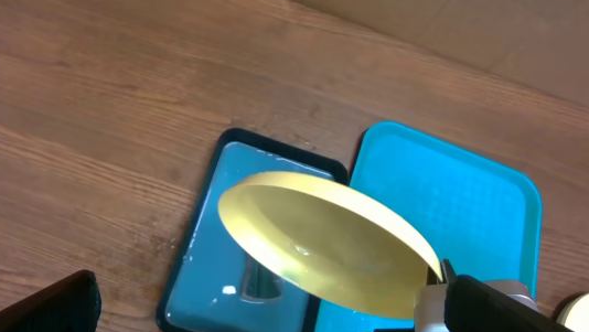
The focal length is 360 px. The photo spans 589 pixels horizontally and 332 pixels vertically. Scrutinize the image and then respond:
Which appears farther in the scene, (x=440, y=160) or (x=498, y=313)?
(x=440, y=160)

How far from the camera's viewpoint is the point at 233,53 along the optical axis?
57.0 centimetres

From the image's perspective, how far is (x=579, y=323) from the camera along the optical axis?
1.721ft

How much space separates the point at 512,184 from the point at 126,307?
60.2cm

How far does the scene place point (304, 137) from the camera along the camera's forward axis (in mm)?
551

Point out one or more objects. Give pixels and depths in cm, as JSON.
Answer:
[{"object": "small blue tray", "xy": [195, 285], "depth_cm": 44.8}]

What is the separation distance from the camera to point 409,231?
0.742ft

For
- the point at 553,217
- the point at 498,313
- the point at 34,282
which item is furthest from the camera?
the point at 553,217

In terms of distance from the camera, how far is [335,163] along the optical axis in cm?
52.0

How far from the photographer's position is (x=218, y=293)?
452 mm

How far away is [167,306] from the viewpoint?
43.3cm

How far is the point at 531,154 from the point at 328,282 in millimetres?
489

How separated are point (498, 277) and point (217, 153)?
449 millimetres

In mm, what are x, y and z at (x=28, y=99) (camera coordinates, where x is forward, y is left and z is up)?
(477, 374, 93)

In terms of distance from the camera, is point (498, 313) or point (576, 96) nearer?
point (498, 313)

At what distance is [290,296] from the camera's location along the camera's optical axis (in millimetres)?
469

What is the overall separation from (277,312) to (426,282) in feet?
0.829

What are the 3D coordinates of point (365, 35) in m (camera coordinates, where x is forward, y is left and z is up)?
(0.636, -0.124, 0.229)
